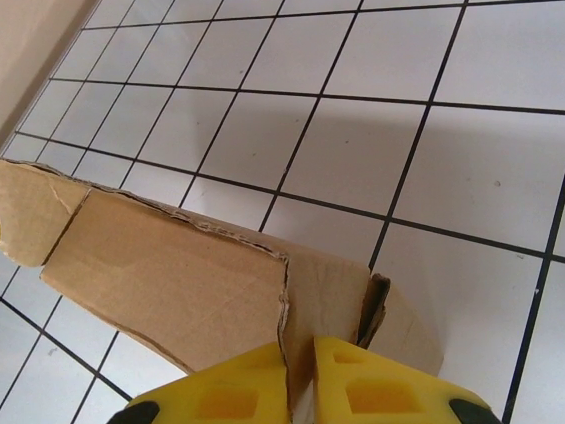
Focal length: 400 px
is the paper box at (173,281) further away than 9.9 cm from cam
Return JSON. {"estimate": true}
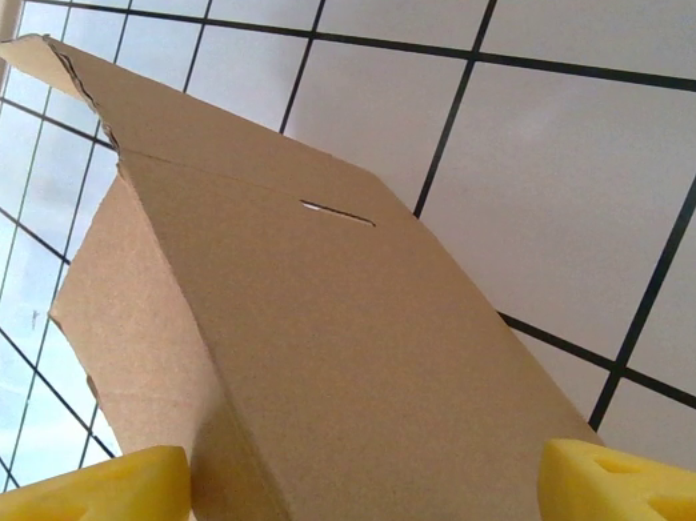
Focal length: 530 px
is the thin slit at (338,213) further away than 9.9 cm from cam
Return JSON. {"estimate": true}
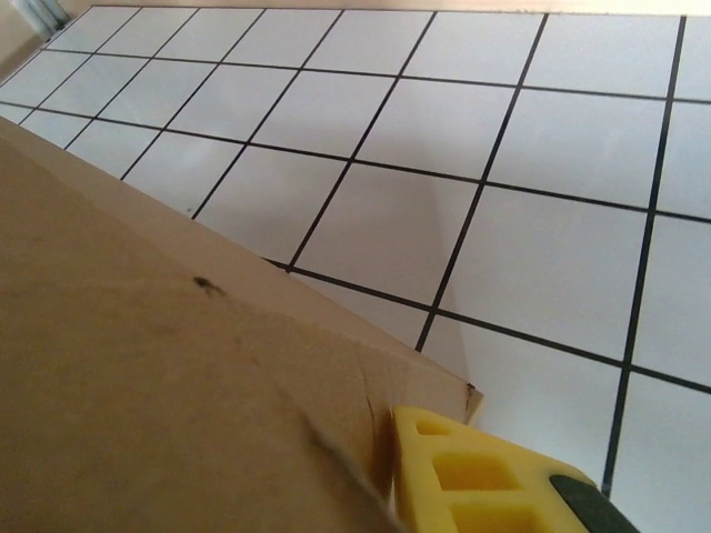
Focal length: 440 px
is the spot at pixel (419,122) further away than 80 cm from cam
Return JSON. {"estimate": false}
